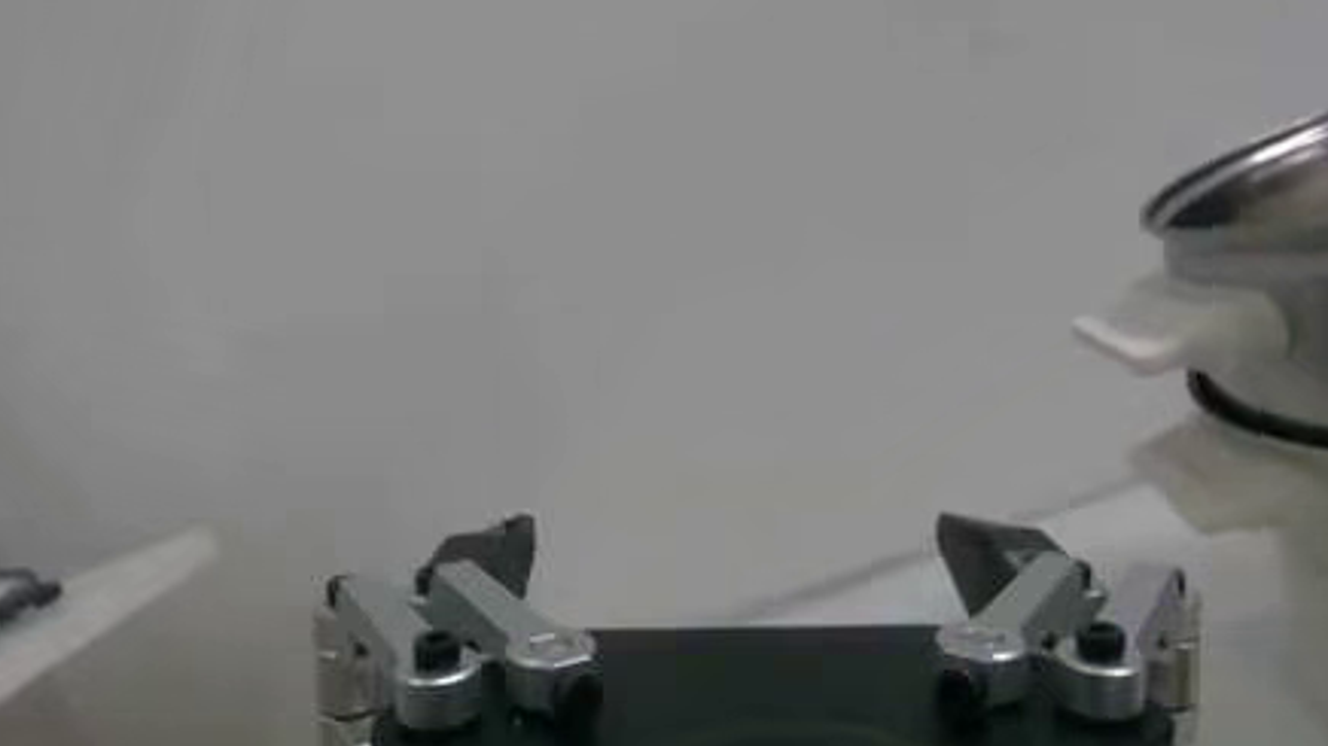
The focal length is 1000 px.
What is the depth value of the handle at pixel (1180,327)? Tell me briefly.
In camera coordinates, the handle at pixel (1180,327) has a depth of 330 mm.
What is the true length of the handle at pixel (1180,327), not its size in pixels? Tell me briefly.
From one end to the other, the handle at pixel (1180,327) is roughly 74 mm.
